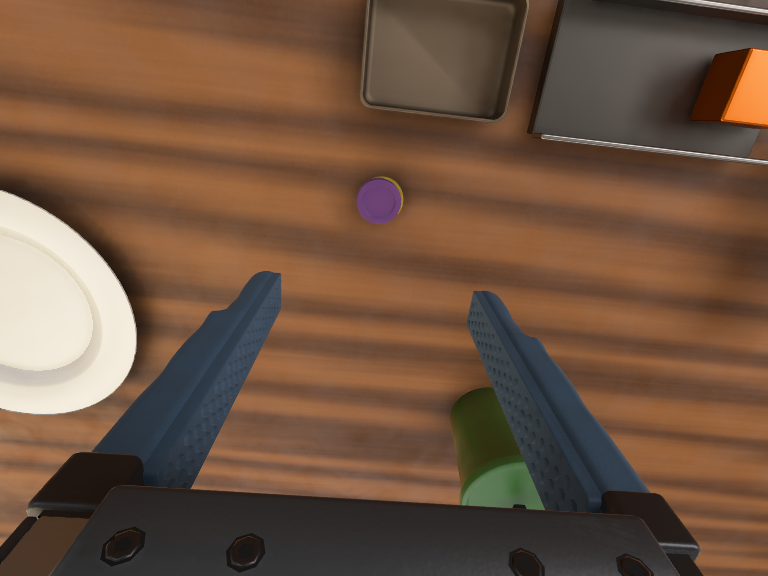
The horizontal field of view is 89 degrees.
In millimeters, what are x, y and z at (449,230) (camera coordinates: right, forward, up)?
(64, 385, 57)

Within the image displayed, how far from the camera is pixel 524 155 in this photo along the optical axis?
35.8cm

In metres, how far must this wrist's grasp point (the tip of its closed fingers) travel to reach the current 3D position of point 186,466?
0.10

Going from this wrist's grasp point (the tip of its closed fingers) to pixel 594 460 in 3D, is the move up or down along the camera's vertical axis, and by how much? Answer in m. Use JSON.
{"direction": "down", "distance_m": 0.032}

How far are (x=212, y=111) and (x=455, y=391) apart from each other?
383 millimetres

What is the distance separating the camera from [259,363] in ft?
1.46

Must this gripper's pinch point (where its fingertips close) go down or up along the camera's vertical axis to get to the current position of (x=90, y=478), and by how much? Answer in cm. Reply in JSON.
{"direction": "down", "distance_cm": 2.7}

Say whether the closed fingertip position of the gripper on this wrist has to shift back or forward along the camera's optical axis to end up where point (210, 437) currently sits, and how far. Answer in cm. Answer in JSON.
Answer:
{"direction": "back", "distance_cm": 7.4}

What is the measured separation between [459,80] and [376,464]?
451 millimetres

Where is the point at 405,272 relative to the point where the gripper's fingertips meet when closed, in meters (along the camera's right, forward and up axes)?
(0.025, 0.234, 0.021)

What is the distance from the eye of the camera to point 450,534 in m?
0.06

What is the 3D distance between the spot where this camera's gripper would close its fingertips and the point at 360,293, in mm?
244

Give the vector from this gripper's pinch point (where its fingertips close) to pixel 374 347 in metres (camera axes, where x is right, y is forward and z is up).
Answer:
(-0.008, 0.270, -0.062)

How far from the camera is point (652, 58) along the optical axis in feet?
1.04

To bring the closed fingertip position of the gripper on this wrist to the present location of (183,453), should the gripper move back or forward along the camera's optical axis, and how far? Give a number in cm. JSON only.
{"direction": "back", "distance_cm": 8.7}

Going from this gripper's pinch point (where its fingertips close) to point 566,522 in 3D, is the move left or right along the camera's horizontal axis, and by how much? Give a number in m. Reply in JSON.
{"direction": "right", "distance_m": 0.031}

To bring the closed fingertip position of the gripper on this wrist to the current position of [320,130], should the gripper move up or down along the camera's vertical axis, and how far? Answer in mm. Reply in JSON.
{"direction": "up", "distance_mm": 144}

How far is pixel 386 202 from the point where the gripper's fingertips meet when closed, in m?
0.20

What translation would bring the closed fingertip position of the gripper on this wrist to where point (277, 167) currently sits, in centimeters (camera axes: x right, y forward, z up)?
(-9.4, 18.9, 11.5)

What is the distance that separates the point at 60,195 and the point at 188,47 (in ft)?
0.61
